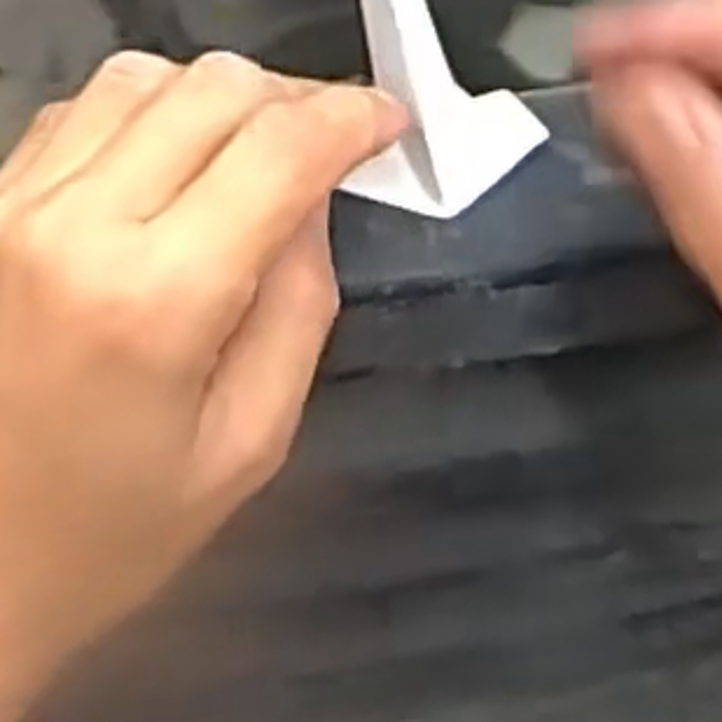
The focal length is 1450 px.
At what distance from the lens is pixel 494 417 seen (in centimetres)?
37.2

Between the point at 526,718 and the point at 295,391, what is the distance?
306mm

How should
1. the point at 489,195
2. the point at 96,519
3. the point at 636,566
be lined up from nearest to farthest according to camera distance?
the point at 96,519 < the point at 489,195 < the point at 636,566

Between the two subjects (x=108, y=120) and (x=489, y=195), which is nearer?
(x=108, y=120)

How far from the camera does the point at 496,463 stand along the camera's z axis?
37.7 cm

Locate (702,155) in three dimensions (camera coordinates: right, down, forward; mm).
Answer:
(59, -35, 251)

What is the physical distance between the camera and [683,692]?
0.577 meters

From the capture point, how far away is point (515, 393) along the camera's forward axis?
0.372 m

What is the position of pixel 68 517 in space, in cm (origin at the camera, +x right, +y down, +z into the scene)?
(-5.3, 2.9, 26.4)

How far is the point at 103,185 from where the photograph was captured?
10.24 inches

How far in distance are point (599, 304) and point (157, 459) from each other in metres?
0.118

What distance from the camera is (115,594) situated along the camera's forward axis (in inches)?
10.82

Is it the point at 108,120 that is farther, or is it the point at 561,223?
the point at 561,223

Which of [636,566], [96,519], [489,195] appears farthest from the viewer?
[636,566]

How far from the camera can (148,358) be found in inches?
9.88

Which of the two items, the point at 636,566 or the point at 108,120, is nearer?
the point at 108,120

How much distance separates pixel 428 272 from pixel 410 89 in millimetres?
40

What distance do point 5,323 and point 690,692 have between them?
40.5 cm

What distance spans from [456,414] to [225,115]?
126 millimetres

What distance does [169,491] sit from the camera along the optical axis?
26.5 cm

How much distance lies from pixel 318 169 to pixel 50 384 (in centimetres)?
6.2

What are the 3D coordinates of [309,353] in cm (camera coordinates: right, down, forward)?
(-1.0, -0.1, 28.3)

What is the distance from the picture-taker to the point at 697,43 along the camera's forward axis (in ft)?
0.828
